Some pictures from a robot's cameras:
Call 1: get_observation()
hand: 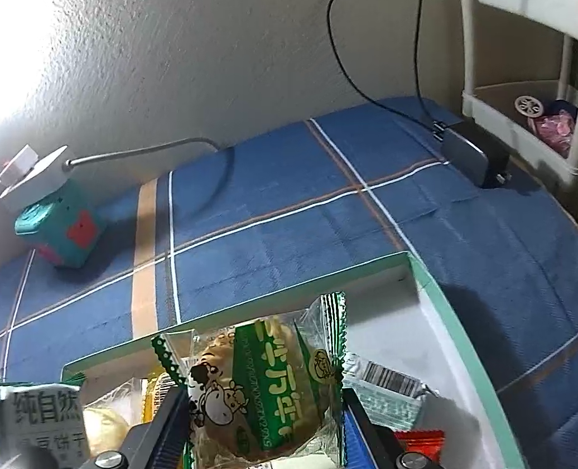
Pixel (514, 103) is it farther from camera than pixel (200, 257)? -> yes
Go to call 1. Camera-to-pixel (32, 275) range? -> 14.5 inches
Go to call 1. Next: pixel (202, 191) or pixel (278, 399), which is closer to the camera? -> pixel (278, 399)
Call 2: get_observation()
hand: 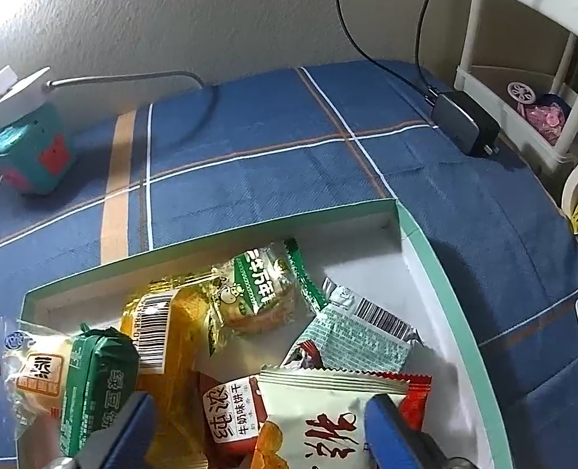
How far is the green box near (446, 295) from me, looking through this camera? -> 7.8 inches
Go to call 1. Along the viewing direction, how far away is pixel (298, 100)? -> 17.2 inches
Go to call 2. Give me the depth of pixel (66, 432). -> 5.0 inches
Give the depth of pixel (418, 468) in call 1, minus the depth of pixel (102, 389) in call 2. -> -2.5 inches
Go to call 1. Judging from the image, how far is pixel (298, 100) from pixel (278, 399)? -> 16.2 inches
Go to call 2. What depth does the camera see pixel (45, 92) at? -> 10.2 inches
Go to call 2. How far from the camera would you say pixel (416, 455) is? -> 2.6 inches
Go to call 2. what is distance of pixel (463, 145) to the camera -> 12.6 inches
